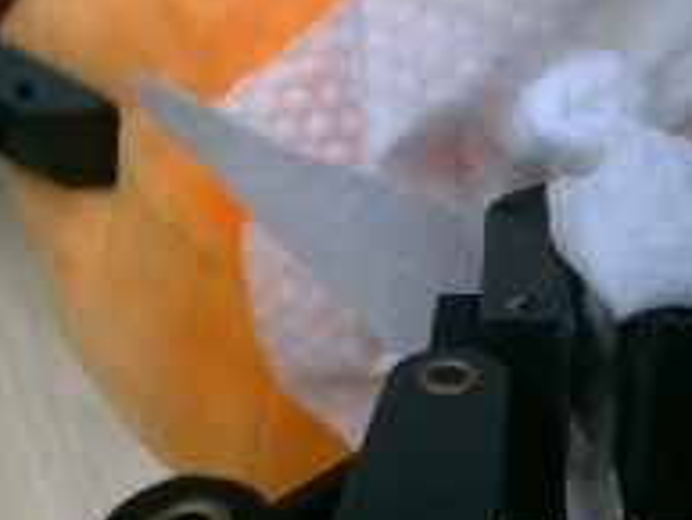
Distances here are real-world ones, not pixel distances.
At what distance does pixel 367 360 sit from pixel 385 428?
0.038 metres

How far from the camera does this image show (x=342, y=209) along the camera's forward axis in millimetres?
93

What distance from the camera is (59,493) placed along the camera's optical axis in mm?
204

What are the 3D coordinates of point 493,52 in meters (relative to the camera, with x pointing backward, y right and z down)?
(-0.089, 0.017, -0.025)

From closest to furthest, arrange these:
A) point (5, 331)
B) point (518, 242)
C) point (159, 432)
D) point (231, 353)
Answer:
point (518, 242)
point (231, 353)
point (159, 432)
point (5, 331)

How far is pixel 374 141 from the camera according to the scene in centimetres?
9.5

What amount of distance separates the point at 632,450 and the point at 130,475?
15.0 cm

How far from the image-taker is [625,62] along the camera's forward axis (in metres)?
0.087

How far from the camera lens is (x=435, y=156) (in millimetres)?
98

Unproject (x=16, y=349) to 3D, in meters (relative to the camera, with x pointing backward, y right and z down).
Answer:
(-0.234, -0.087, 0.023)

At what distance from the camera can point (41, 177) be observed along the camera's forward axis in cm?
14.6

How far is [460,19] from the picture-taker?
0.295 feet

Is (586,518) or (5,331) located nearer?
(586,518)

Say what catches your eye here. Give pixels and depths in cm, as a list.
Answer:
- bunched white tissue (636, 148): 8.1 cm

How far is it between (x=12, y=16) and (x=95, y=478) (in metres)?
0.107

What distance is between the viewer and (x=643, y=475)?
0.245ft

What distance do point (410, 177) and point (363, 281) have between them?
1.5 cm

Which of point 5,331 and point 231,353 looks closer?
point 231,353
